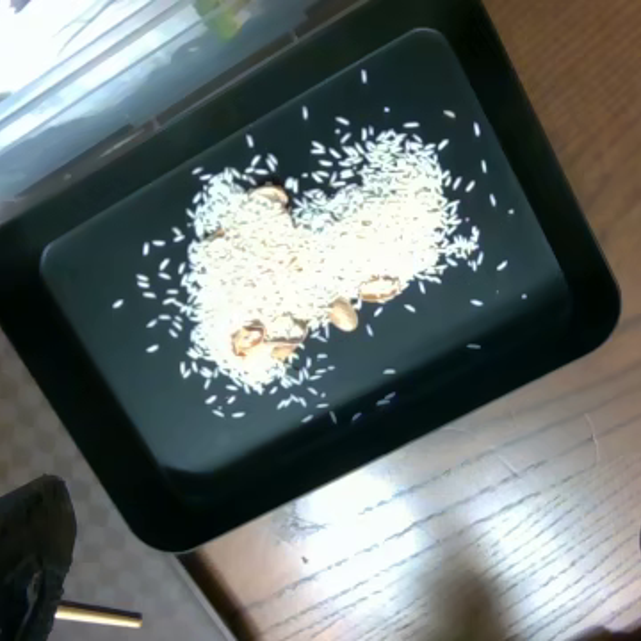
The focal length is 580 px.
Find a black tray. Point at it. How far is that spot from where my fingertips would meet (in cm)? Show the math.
Where the fingertips would meet: at (349, 530), depth ≈ 9.5 cm
Black tray: at (196, 470), depth ≈ 33.3 cm
Ahead = object depth - fingertip depth = 33.3 - 9.5 = 23.8 cm
Right of the fingertips ≈ -8.9 cm
Down from the fingertips ≈ 5.3 cm
Straight-line distance = √(ahead² + right² + down²) = √(23.8² + (-8.9)² + 5.3²) = 26.0 cm
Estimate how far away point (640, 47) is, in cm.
28.5
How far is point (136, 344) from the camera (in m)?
0.319
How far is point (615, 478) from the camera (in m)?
0.325
